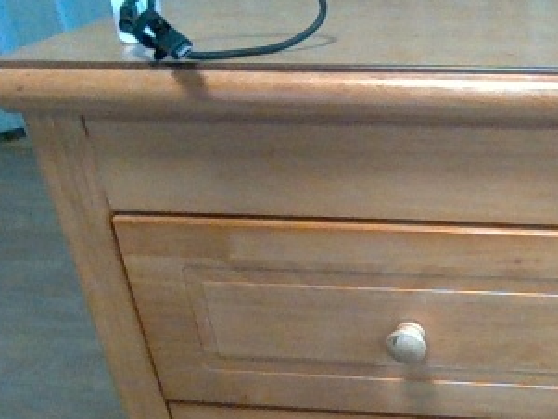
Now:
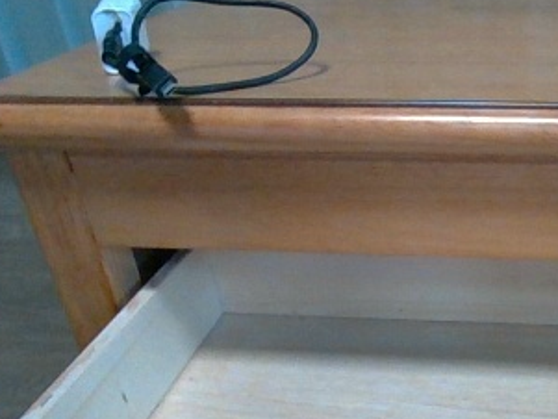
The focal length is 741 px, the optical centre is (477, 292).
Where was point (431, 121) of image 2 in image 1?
[435, 85]
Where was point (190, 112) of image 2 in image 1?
[203, 76]
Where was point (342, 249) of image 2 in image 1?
[347, 213]
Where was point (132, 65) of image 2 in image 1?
[148, 31]
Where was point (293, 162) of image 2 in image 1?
[302, 126]
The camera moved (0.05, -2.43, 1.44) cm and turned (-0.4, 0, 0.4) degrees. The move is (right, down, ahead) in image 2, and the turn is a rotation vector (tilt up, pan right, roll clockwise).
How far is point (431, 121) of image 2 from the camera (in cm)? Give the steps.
In image 1: (435, 85)
Lens distortion: small
Without the rotation = (435, 85) rotated by (0.4, 0, -0.4) degrees = (433, 80)
Shift in y = 80 - 121 = -41 px
Pixels from centre = 80 - 292 = -212 px
Depth = (focal length * move down - pixels from centre * move ahead) / shift = (741 * (-2.43) - (-212) * 1.44) / (-41) = (-1800.63 - (-305.28)) / (-41) = -1495.35 / (-41) = 36.5 cm
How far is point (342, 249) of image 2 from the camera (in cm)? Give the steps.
In image 1: (347, 213)
Lens distortion: small
Without the rotation = (347, 213) rotated by (0.4, 0, -0.4) degrees = (346, 209)
Shift in y = 209 - 249 = -40 px
Pixels from centre = 209 - 292 = -83 px
Depth = (focal length * move down - pixels from centre * move ahead) / shift = (741 * (-2.43) - (-83) * 1.44) / (-40) = (-1800.63 - (-119.52)) / (-40) = -1681.11 / (-40) = 42.0 cm
